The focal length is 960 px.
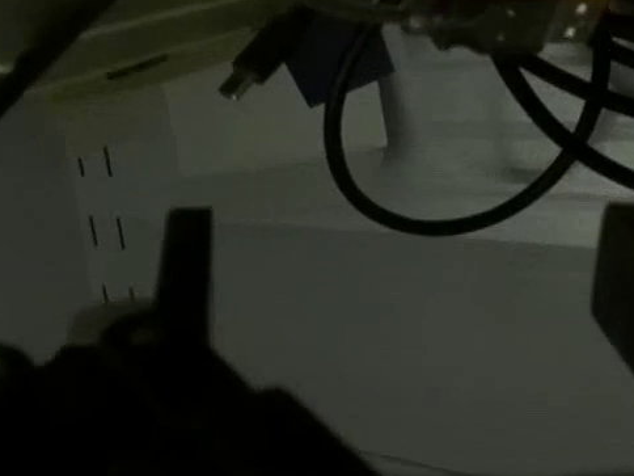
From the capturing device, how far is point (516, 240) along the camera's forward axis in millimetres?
409

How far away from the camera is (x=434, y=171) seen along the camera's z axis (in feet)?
1.362

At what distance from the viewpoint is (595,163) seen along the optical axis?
1.157 feet

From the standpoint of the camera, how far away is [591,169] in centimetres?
36.0

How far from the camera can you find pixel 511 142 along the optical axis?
387mm

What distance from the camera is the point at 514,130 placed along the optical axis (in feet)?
1.261

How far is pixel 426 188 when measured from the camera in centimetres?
42.0

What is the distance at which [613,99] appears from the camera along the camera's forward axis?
344mm
